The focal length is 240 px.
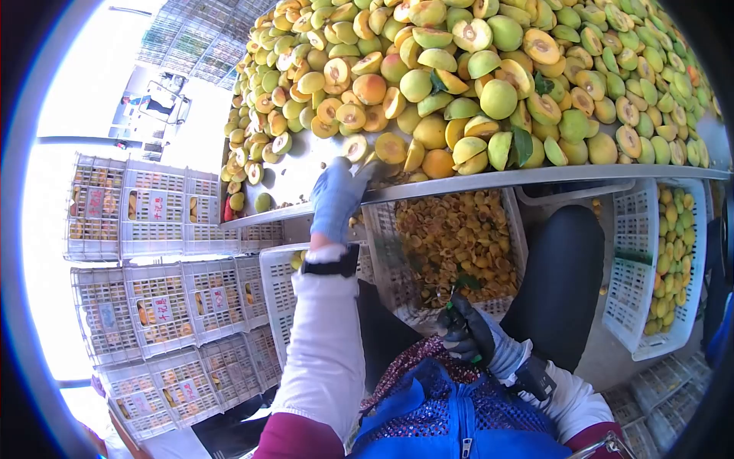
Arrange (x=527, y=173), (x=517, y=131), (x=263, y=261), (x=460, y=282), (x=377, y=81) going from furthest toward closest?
1. (x=263, y=261)
2. (x=460, y=282)
3. (x=377, y=81)
4. (x=527, y=173)
5. (x=517, y=131)

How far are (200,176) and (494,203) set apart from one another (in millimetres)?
1037

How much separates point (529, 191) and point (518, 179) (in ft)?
0.619

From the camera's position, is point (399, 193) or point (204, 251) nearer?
point (399, 193)

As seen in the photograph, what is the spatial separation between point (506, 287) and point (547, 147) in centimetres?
47.4

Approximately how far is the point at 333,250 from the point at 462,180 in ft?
0.697

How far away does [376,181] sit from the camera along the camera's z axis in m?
0.417

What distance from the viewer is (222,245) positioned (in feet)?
2.638

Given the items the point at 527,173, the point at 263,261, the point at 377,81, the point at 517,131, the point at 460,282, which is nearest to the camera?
the point at 517,131

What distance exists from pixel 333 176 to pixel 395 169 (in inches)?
4.83

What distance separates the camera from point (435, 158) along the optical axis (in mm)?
363

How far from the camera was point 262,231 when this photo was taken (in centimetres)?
101.2

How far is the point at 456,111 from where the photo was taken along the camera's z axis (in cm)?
30.9

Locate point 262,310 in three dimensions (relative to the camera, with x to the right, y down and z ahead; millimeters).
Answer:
(-591, 374, 992)

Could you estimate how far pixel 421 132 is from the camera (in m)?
0.375

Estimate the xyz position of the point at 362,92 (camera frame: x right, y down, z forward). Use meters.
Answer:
(-0.036, -0.244, 0.353)

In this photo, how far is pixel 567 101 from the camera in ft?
0.833

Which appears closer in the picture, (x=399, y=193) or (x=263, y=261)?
(x=399, y=193)

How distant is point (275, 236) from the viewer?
1.089 metres

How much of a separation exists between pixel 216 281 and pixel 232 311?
147 mm

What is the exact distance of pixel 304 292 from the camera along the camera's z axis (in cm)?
29.9

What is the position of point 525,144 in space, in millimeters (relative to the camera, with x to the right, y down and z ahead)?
(194, -122, 261)

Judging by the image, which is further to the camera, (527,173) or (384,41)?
(384,41)
